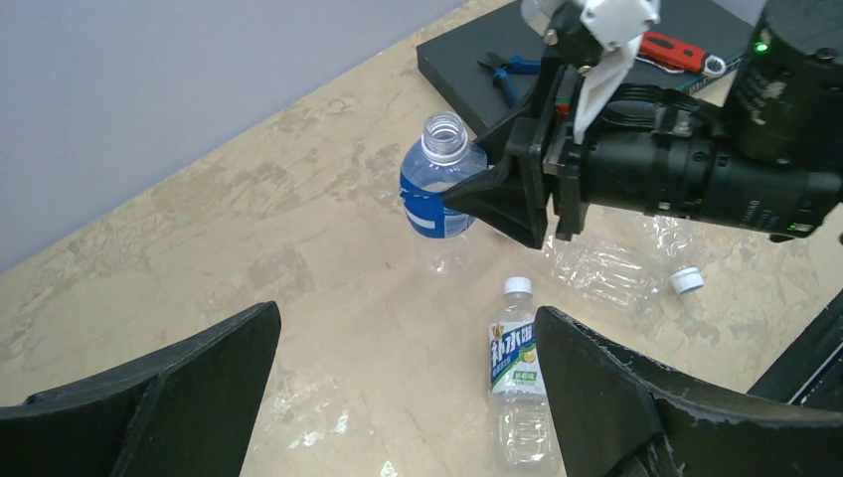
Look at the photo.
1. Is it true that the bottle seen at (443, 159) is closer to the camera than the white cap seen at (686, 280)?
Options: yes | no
yes
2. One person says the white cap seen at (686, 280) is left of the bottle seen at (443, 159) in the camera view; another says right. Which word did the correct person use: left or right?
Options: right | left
right
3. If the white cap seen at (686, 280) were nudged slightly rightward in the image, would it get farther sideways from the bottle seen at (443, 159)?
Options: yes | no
yes
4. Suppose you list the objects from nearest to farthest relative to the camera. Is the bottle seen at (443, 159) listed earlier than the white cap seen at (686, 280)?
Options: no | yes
yes
